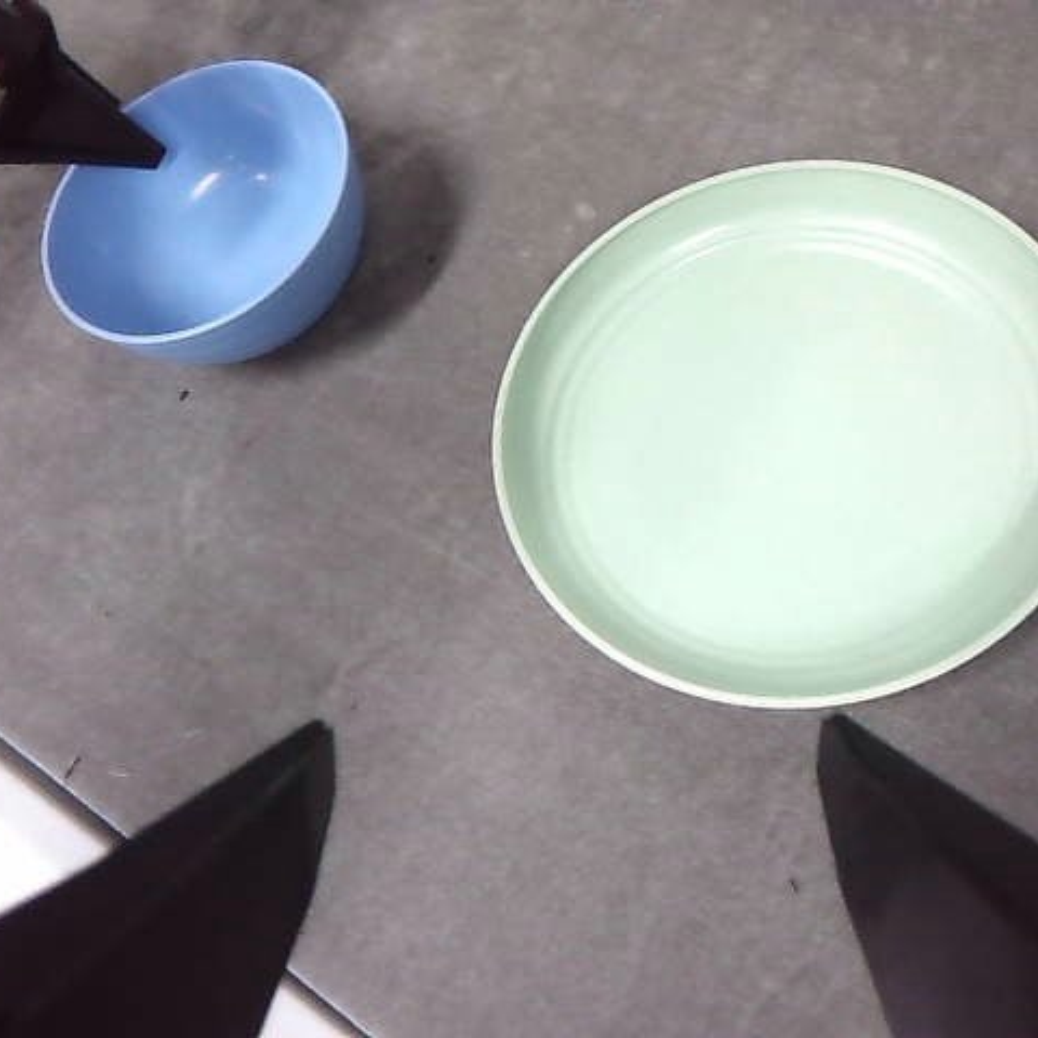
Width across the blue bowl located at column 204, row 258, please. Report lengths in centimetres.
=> Probably around 13.4 centimetres.
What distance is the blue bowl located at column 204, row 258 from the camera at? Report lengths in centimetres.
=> Depth: 44.8 centimetres.
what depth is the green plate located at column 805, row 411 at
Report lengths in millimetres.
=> The green plate located at column 805, row 411 sits about 350 millimetres away.
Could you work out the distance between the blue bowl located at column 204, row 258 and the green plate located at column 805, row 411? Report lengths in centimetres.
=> Roughly 28.2 centimetres.
